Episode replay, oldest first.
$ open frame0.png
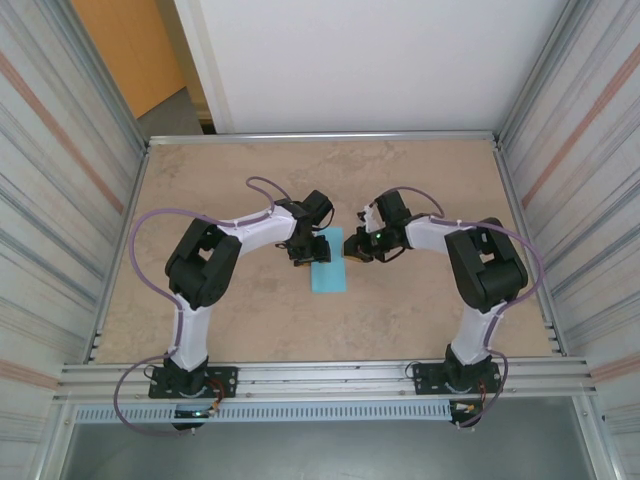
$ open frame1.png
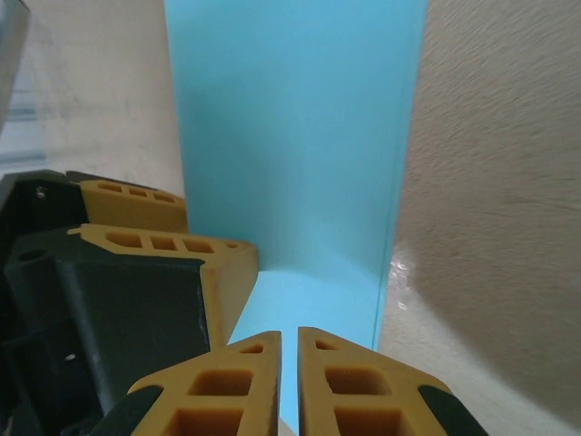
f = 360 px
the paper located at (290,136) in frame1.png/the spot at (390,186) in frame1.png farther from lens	the paper located at (290,136) in frame1.png
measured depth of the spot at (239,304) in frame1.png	129 mm
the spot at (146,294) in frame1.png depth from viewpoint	98 mm
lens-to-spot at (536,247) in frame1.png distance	72 mm
